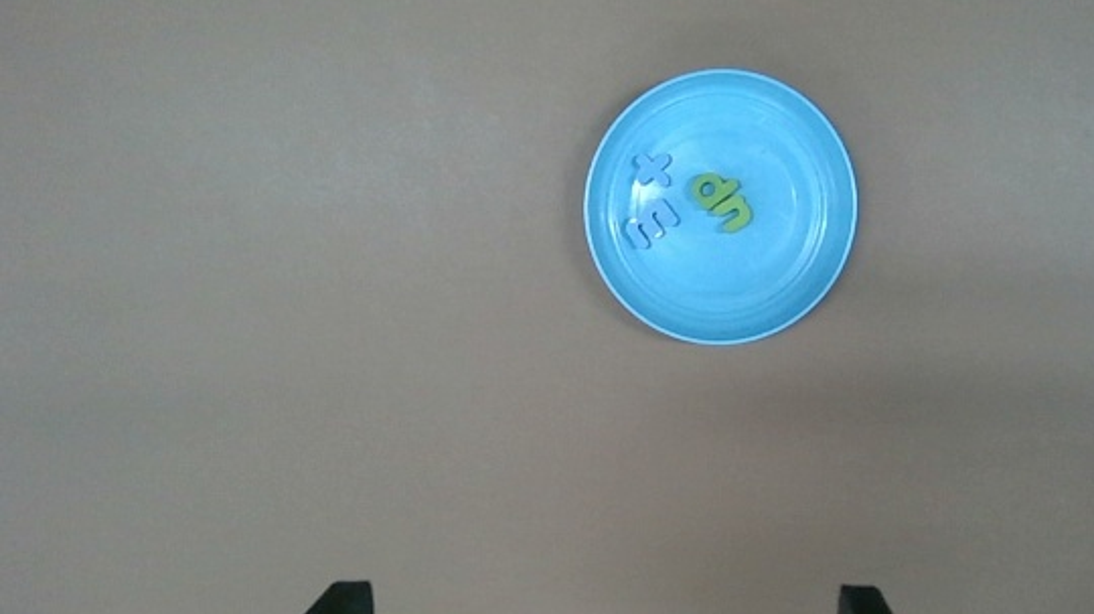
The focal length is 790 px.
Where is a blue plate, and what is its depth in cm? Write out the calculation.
Location: (722, 203)
Opposite edges: (720, 69), (720, 343)
Span in pixels = 343 − 69 = 274 px
Real span ≈ 20.1 cm
Distance from the camera = focal length × real span ÷ span in pixels = 790 × 20.1 ÷ 274 = 58.0 cm
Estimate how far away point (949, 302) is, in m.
0.612
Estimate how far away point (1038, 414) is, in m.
0.627
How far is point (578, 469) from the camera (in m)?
0.634
